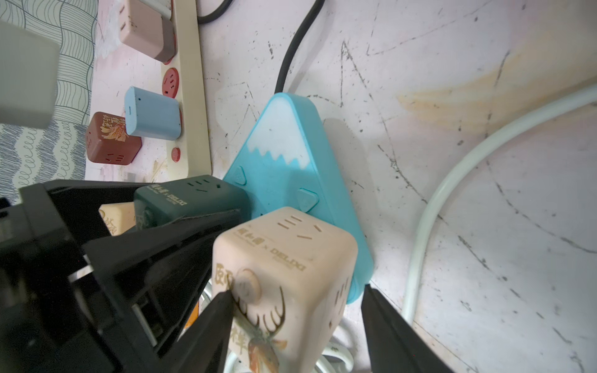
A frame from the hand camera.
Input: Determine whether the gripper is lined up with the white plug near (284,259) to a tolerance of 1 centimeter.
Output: No
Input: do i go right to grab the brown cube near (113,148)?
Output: No
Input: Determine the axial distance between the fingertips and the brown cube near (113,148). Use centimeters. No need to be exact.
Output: 25 centimeters
